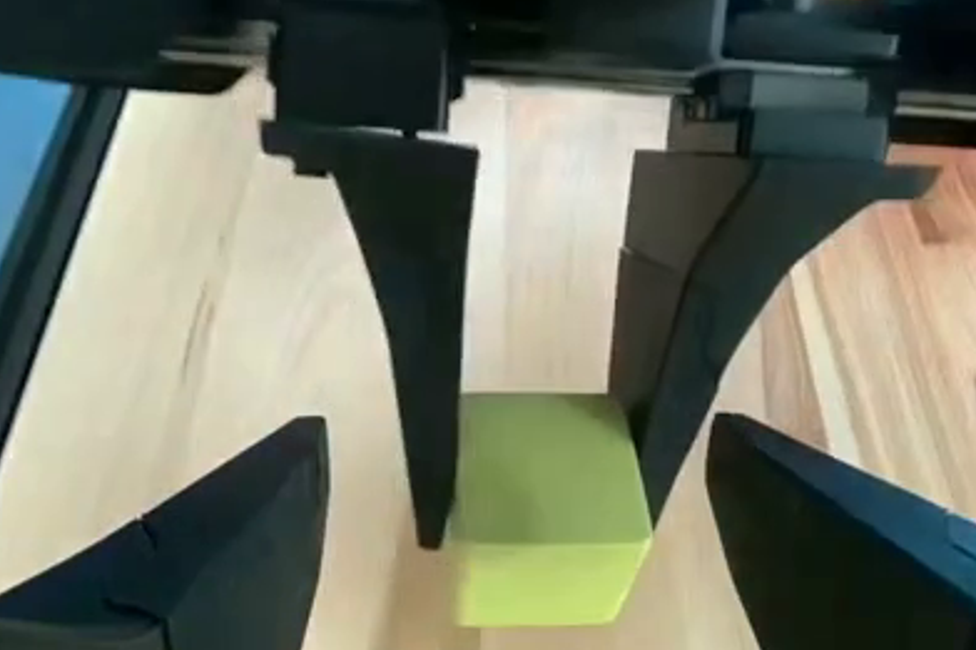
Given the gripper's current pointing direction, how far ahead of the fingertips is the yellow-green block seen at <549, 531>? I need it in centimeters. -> 1.0 cm.
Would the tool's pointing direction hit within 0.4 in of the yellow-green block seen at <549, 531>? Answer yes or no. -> No.
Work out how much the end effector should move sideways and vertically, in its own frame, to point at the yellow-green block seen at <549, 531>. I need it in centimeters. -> Right 0.4 cm and down 2.0 cm.
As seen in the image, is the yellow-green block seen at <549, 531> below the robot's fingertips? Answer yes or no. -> Yes.
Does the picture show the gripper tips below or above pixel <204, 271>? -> Below.
